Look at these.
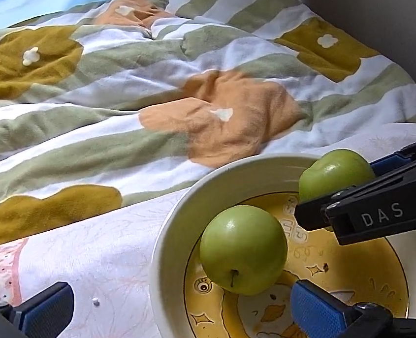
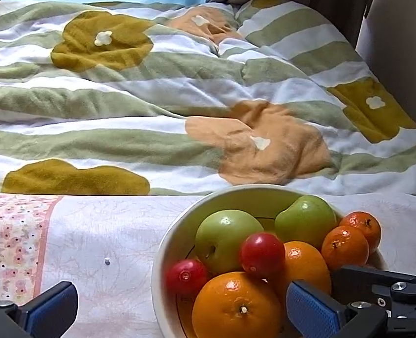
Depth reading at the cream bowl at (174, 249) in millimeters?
279 mm

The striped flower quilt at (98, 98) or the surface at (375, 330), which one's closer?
the surface at (375, 330)

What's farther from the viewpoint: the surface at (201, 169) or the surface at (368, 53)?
the surface at (368, 53)

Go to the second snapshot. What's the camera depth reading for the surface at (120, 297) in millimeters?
271 mm

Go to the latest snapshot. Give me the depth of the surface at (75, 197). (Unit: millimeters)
361 mm

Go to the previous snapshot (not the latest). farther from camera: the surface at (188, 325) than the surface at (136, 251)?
no

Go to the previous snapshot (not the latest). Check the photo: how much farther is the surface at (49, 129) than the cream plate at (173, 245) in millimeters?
399 mm

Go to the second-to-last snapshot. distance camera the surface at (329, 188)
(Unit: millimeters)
221 mm

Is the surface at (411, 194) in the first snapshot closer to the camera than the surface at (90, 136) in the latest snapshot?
yes

